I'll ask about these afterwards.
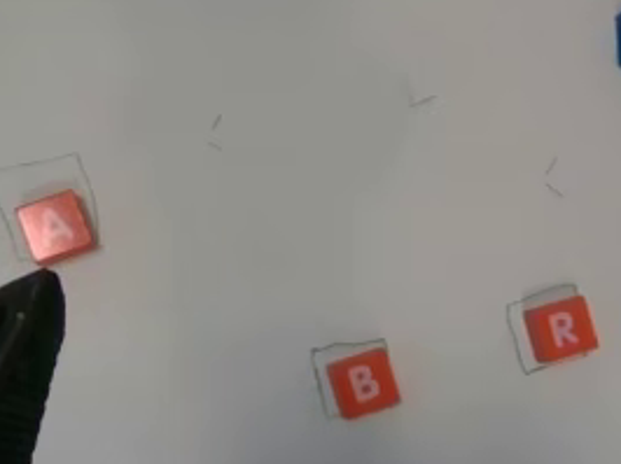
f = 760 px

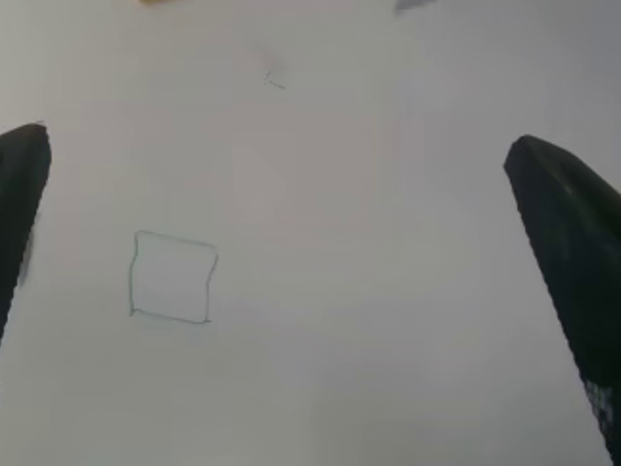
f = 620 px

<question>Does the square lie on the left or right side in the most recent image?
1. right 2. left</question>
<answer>2</answer>
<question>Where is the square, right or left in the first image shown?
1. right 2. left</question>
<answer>2</answer>
